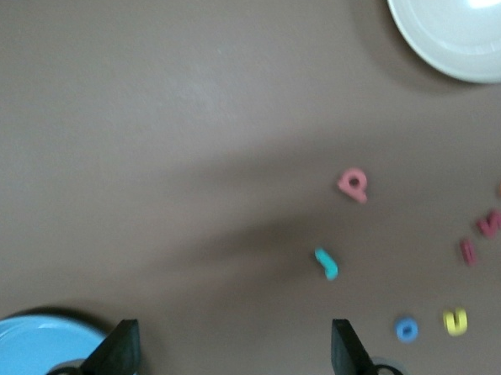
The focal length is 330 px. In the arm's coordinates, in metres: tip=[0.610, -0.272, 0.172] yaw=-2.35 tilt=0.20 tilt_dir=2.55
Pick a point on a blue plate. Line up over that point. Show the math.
Blue plate: at (24, 345)
Spot straight below the gripper: (239, 216)
Offset right in the image ≈ -0.236 m
Offset up in the image ≈ -0.134 m
Image right, in the arm's axes = (cos(yaw), sin(yaw)) = (cos(-2.35), sin(-2.35)) = (-0.703, -0.711)
Image up, in the arm's axes = (-sin(yaw), cos(yaw)) = (0.711, -0.703)
Move = offset right × image right + offset up × image up = -0.236 × (-0.703, -0.711) + (-0.134) × (0.711, -0.703) = (0.071, 0.262) m
Goal = tip + move = (0.610, -0.272) + (0.071, 0.262) = (0.681, -0.010) m
Distance to move = √(0.071² + 0.262²) = 0.271 m
Lined up before the move (within 0.02 m)? 0.271 ≥ 0.02, so no
